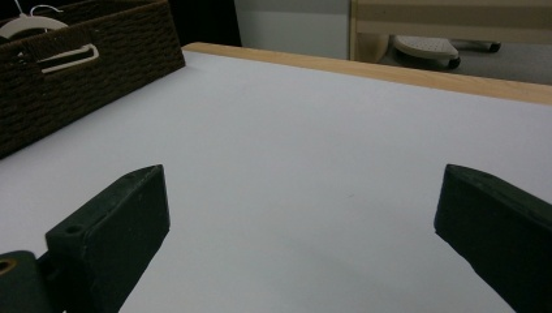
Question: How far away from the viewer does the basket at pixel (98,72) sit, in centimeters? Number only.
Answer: 43.1

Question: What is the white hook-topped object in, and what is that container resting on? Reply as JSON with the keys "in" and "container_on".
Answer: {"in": "basket", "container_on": "white tabletop"}

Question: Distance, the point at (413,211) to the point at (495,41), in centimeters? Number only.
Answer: 130.0

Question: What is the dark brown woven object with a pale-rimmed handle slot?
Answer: It is a woven basket.

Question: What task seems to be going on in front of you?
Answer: It isn't clear what the task is, as your gripper is open and holding nothing.

